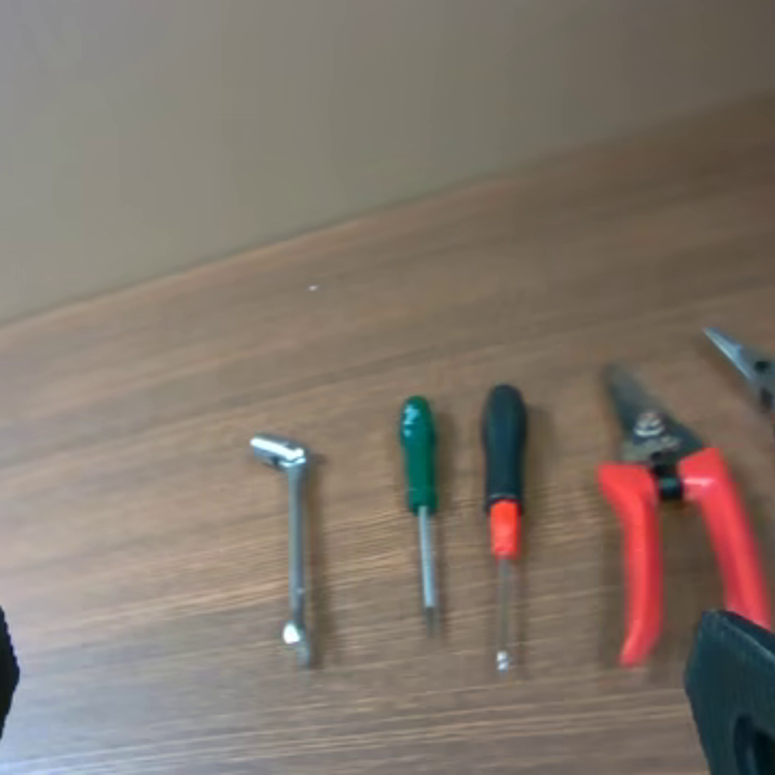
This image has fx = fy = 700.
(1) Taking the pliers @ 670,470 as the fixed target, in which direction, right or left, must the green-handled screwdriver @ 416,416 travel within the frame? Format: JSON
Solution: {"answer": "right"}
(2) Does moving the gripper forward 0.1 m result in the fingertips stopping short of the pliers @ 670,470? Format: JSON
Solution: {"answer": true}
